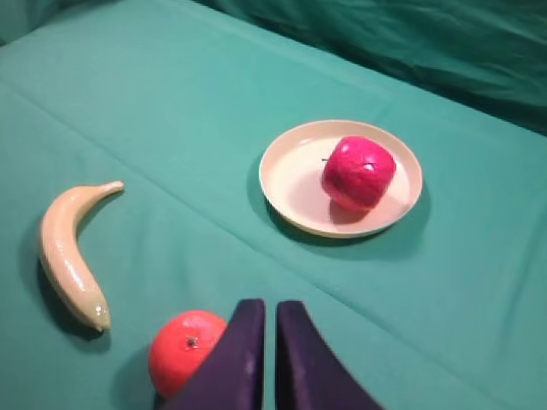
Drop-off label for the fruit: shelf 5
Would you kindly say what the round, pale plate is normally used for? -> It is normally used for holding or serving food.
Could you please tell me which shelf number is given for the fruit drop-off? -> The fruit should go to shelf 5.
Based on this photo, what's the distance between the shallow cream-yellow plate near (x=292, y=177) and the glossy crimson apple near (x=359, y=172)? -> The distance of the shallow cream-yellow plate near (x=292, y=177) from the glossy crimson apple near (x=359, y=172) is about 110mm.
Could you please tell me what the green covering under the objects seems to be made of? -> Cloth or fabric
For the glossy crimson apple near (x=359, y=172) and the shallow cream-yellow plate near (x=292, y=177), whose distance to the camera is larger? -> Of the glossy crimson apple near (x=359, y=172) and the shallow cream-yellow plate near (x=292, y=177), the camera is farther from the shallow cream-yellow plate.
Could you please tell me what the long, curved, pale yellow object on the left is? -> A banana
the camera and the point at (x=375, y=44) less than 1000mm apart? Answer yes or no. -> Yes
